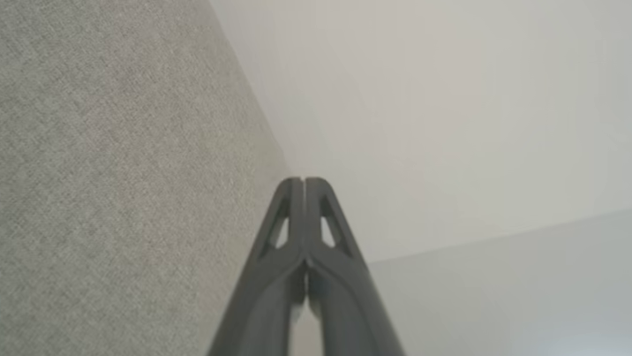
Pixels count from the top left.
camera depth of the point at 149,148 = 23.8 centimetres.
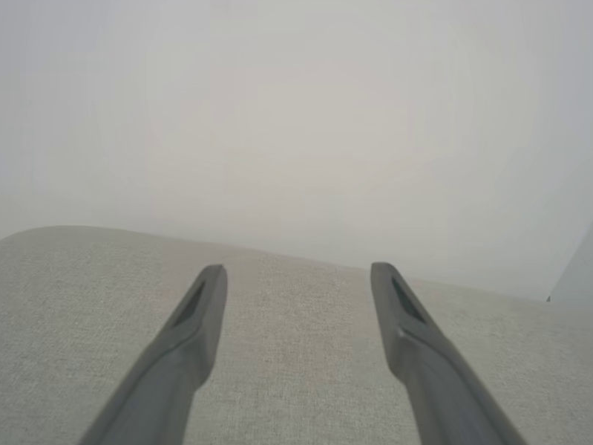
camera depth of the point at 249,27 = 42.9 centimetres.
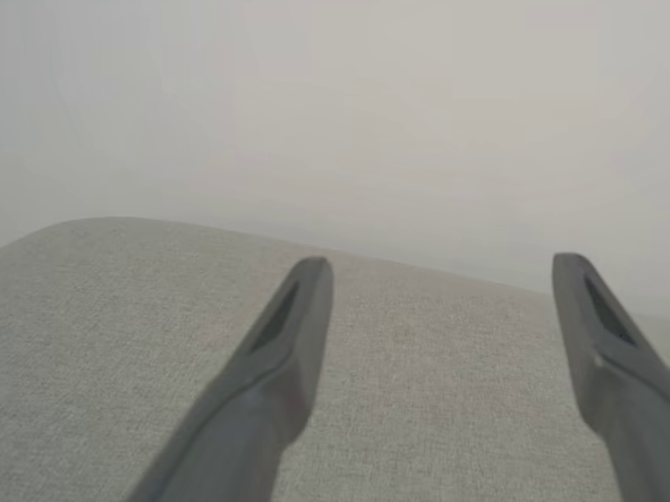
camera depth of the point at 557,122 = 49.9 centimetres.
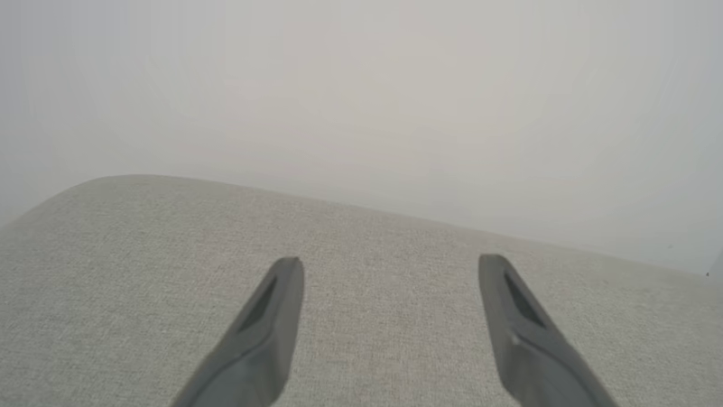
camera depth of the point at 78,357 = 26.9 centimetres.
